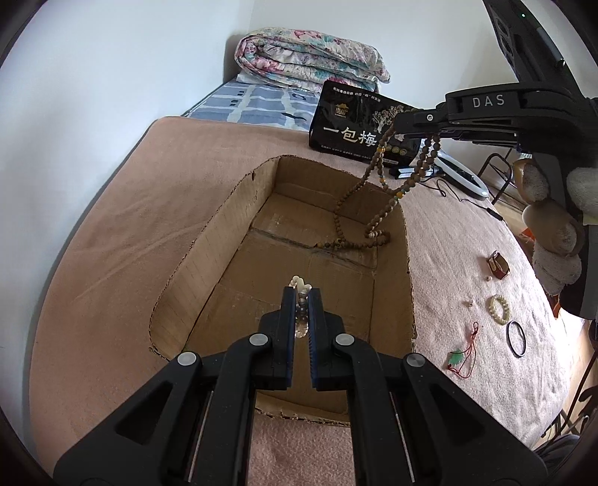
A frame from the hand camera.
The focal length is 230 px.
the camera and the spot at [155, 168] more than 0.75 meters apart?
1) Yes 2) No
2

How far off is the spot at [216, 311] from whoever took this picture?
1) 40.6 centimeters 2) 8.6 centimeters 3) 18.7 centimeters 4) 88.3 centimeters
3

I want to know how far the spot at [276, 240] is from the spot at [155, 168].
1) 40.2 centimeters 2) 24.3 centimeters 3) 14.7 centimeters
2

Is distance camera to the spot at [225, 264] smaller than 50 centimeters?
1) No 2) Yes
2

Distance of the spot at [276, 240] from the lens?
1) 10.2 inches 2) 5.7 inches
1

